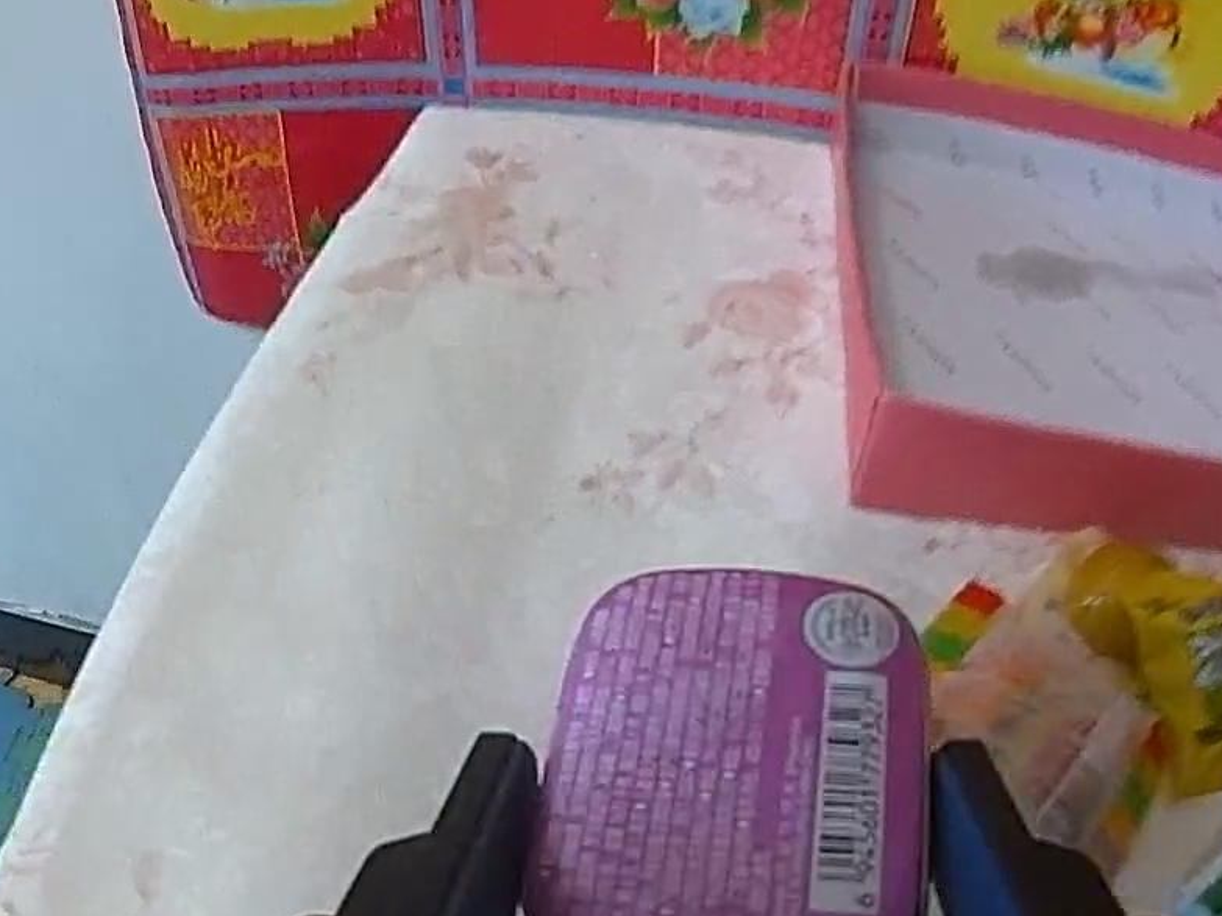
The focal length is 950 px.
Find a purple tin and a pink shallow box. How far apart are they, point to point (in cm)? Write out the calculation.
Purple tin: pixel (731, 824), depth: about 10.9 cm
Pink shallow box: pixel (1094, 317), depth: about 26.4 cm
Offset across the image: about 14.5 cm
Depth offset = 26.4 - 10.9 = 15.5 cm
Distance = sqrt(offset across the image^2 + depth offset^2) = sqrt(14.5^2 + 15.5^2) = 21.2 cm
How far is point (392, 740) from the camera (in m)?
0.16
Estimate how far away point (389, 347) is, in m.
0.23
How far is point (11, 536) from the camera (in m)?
0.61
